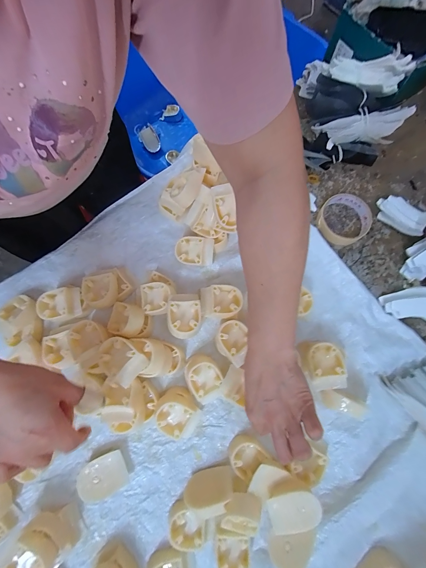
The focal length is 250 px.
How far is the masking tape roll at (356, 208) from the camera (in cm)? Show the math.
Opposite edges: (316, 220), (372, 220)
Actual size ≈ 9.7 cm
Size in pixels = 372 - 316 = 56 px
Distance = focal length * actual size / size in pixels = 250 * 9.7 / 56 = 43.3 cm
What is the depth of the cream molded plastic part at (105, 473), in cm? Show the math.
Opposite edges: (76, 490), (126, 465)
Actual size ≈ 7.6 cm
Size in pixels = sqrt((126 - 76)^2 + (490 - 465)^2) = 56 px
Distance = focal length * actual size / size in pixels = 250 * 7.6 / 56 = 33.9 cm
